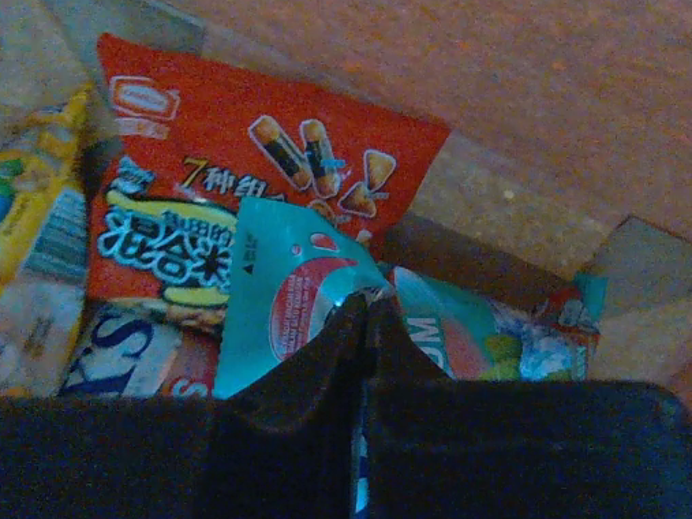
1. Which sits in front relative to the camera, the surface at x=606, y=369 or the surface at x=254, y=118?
Looks like the surface at x=254, y=118.
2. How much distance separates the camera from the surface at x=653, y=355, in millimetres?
Somewhere near 245 mm.
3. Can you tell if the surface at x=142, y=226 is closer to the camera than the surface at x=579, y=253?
Yes.
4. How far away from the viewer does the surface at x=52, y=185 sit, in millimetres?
Roughly 179 mm from the viewpoint.
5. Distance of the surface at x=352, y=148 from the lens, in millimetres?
Somewhere near 182 mm.
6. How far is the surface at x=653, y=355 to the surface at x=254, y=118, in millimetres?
Around 211 mm, point to point.
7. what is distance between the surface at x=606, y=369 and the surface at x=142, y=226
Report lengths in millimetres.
Straight line: 216 mm.
